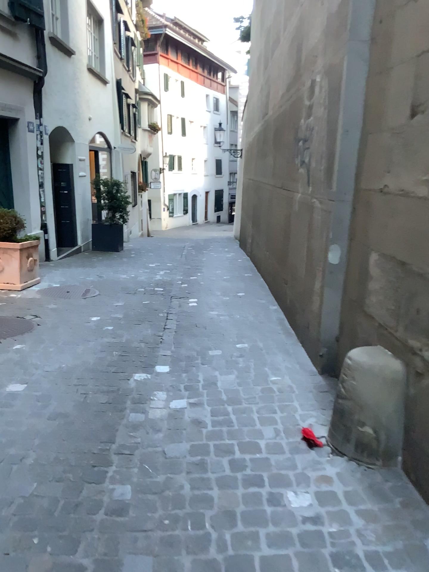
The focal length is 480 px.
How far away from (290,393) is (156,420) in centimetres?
83

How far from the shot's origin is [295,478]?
204 centimetres

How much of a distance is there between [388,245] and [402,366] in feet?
1.90

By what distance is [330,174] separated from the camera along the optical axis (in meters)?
2.98

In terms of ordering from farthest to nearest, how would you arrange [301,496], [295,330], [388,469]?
[295,330]
[388,469]
[301,496]

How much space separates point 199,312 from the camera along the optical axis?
4.84 meters

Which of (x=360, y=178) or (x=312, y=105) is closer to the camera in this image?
(x=360, y=178)

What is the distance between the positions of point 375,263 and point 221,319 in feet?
7.64

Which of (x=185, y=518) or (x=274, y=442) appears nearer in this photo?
(x=185, y=518)

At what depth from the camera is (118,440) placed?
2.35m

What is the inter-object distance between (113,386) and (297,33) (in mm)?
3525

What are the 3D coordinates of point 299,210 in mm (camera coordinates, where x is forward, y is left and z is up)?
(4117, -744, 604)

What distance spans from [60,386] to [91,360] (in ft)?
1.63

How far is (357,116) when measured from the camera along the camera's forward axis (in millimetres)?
2748

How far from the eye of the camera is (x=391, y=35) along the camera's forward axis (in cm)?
231

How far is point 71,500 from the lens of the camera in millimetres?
1876

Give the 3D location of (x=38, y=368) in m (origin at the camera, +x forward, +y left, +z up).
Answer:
(3.20, 1.18, -0.60)

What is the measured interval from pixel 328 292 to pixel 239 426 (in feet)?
3.45

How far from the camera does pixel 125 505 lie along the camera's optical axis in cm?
186

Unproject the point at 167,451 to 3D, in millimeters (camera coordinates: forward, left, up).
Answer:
(2264, 219, -818)

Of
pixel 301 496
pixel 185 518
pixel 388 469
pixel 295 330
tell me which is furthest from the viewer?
pixel 295 330

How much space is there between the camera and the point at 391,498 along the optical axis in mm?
1915

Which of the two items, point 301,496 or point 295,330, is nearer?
point 301,496
